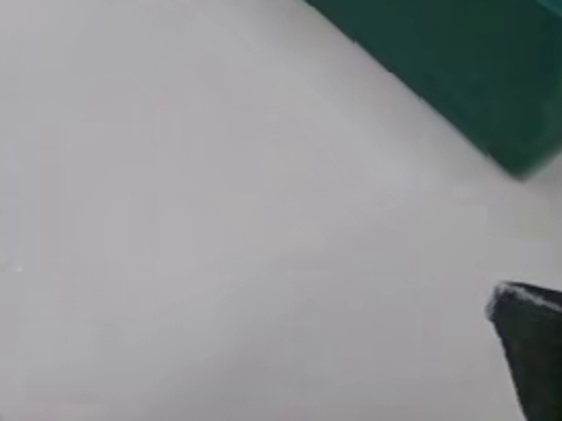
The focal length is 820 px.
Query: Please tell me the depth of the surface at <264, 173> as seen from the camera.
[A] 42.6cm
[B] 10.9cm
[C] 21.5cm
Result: [C]
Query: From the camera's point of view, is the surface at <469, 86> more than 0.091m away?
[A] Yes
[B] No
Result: [A]
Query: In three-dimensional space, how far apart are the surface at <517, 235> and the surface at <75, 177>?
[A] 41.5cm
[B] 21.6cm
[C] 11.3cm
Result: [C]
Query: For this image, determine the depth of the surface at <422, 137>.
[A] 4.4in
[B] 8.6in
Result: [B]
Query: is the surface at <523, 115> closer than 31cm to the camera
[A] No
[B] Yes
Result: [B]
